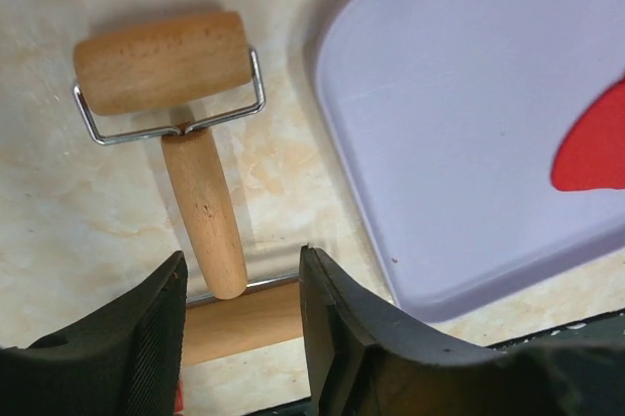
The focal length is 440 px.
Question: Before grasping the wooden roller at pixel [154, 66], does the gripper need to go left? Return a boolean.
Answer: true

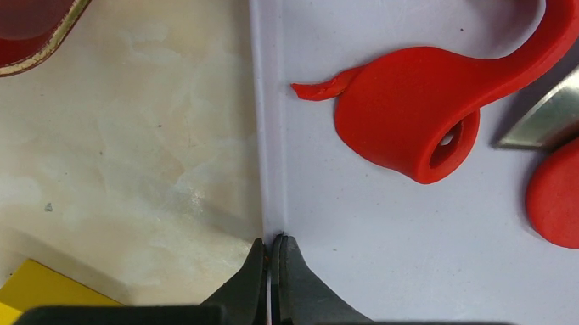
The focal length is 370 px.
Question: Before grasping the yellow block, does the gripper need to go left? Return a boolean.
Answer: true

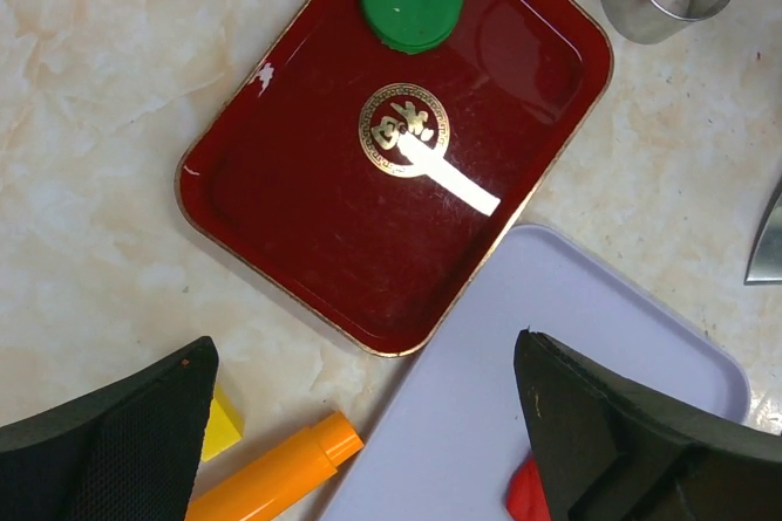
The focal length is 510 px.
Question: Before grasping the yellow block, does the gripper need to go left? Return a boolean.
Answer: true

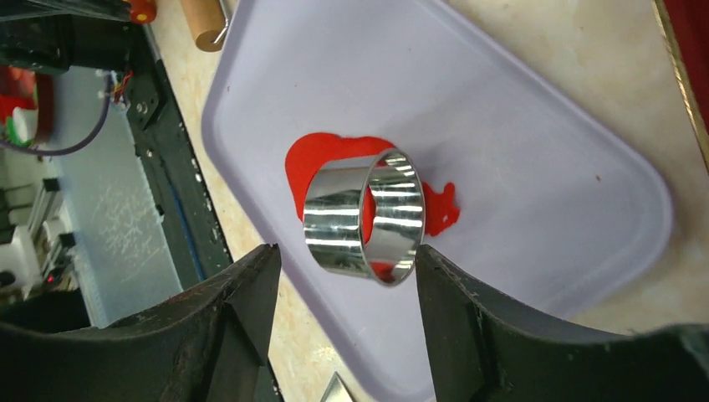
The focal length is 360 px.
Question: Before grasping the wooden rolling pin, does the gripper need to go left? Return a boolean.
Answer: true

